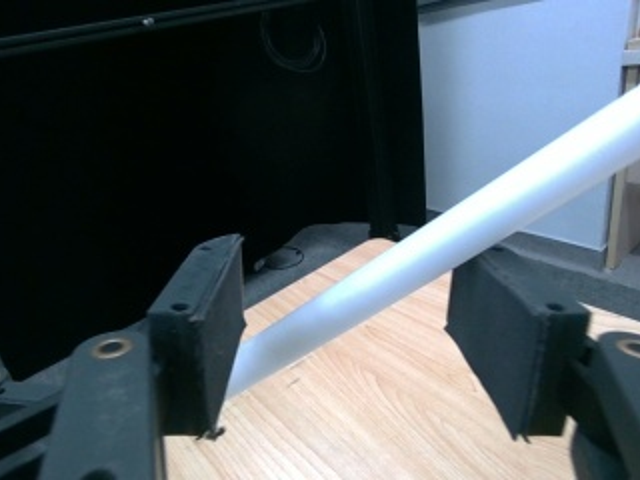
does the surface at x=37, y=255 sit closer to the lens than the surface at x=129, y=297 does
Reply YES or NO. YES.
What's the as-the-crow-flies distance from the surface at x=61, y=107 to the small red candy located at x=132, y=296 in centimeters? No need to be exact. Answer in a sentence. This photo doesn't show any small red candy.
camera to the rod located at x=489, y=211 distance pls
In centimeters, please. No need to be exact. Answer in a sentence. The camera sees the rod located at x=489, y=211 at a depth of 10 cm.
